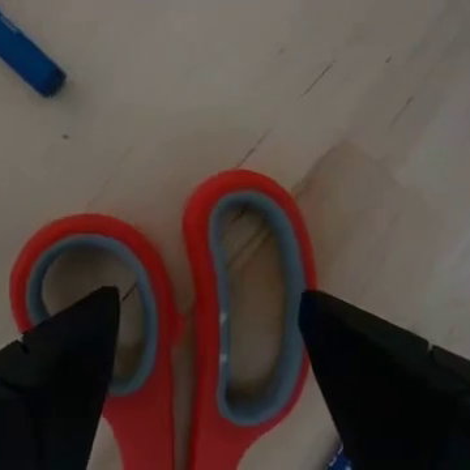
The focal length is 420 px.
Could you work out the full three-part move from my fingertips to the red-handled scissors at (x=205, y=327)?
left: 0.3 cm, down: 0.3 cm and back: 0.3 cm
